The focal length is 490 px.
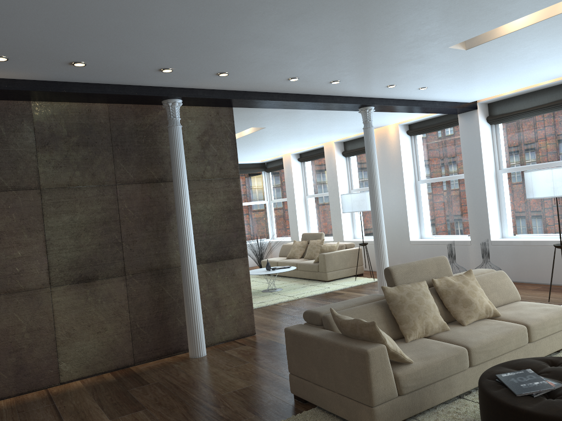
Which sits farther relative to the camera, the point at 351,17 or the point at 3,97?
the point at 3,97

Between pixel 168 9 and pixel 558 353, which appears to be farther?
pixel 558 353

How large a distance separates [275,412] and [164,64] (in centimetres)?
318

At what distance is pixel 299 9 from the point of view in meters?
3.57

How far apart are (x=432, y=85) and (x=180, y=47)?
3.76m

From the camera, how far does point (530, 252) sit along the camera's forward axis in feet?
24.9

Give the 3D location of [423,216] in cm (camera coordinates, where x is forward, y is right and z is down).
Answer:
(975, 286, 12)

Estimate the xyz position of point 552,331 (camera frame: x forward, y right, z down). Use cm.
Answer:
(428, 239, 107)

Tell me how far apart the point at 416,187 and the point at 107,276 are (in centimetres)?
661

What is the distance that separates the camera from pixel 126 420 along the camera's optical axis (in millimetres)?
3884

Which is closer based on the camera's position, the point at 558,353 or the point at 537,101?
the point at 558,353

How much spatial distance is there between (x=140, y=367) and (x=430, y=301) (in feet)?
10.4

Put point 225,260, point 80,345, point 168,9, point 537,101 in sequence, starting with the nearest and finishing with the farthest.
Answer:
point 168,9 → point 80,345 → point 225,260 → point 537,101

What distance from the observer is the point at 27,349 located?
15.8 feet

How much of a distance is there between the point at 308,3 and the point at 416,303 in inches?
98.4

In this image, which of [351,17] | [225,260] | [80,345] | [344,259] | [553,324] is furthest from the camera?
[344,259]

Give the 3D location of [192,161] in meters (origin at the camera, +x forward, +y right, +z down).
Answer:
(5.84, -1.06, -0.59)

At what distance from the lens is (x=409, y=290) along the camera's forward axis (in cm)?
413

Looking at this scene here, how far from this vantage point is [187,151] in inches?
229

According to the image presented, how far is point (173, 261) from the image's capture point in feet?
18.5

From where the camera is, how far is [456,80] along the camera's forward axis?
6.37 metres

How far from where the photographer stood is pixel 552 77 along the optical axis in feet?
22.2

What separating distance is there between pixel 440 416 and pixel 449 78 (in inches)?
170
